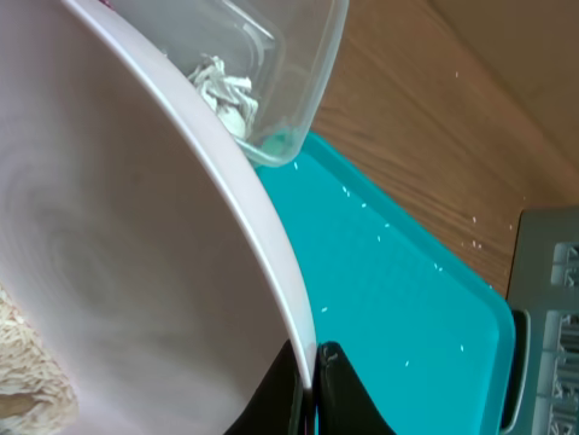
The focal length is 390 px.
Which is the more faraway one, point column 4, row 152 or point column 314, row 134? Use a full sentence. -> Of point column 4, row 152 and point column 314, row 134, the camera is farther from point column 314, row 134.
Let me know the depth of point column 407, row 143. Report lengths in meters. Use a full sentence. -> The estimated depth of point column 407, row 143 from the camera is 0.466m.
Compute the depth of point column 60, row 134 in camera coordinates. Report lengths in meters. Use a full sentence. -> In this image, the depth of point column 60, row 134 is roughly 0.108m.
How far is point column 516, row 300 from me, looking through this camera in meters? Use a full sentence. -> Looking through the camera, point column 516, row 300 is about 0.511m away.
